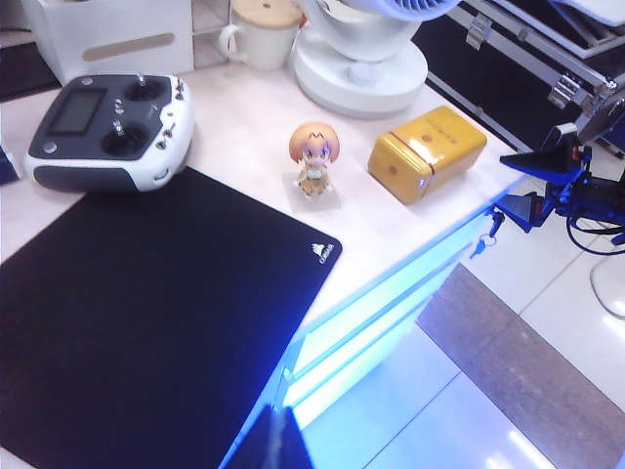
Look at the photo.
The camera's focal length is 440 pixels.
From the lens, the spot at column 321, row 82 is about 0.626 m away.
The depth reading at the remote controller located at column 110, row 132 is 0.472 m.
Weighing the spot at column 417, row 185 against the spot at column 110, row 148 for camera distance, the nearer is the spot at column 110, row 148.
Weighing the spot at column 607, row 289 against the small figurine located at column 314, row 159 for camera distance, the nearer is the small figurine located at column 314, row 159.
